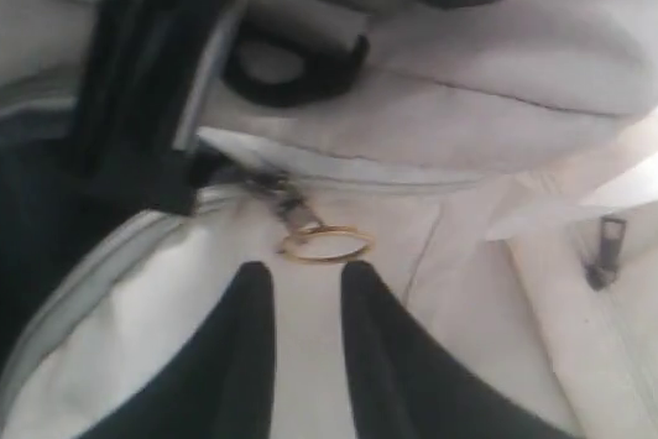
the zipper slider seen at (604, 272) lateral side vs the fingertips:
right
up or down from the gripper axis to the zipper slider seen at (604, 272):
down
